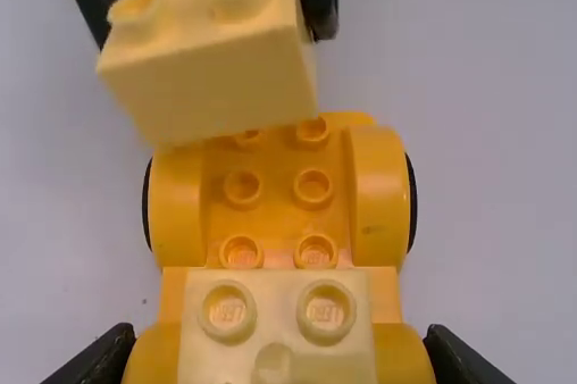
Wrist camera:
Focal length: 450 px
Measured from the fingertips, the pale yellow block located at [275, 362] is 2.6 cm away.
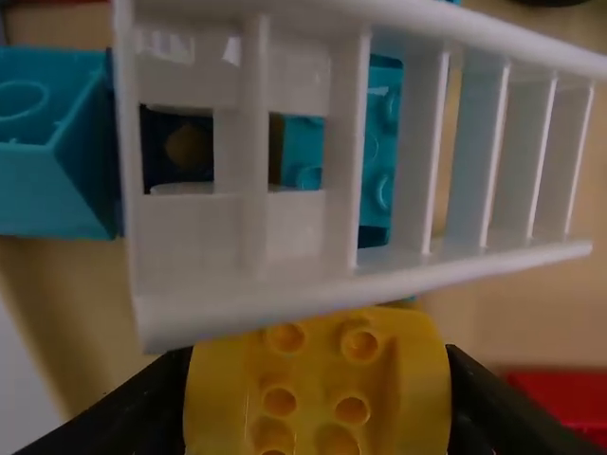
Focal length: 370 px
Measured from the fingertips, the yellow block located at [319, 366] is 2.0 cm away.
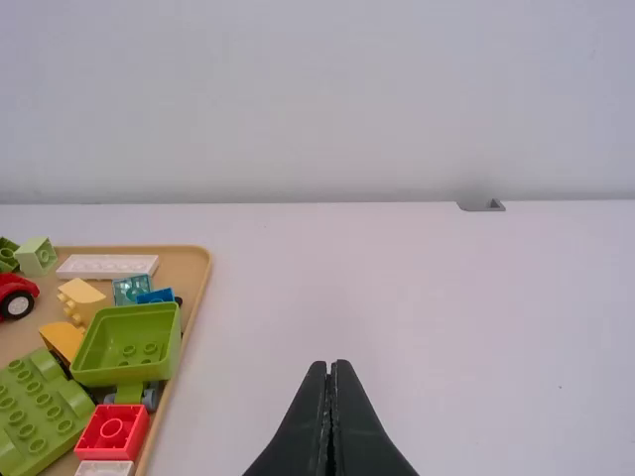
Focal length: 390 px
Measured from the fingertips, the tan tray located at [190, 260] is 37.9 cm away.
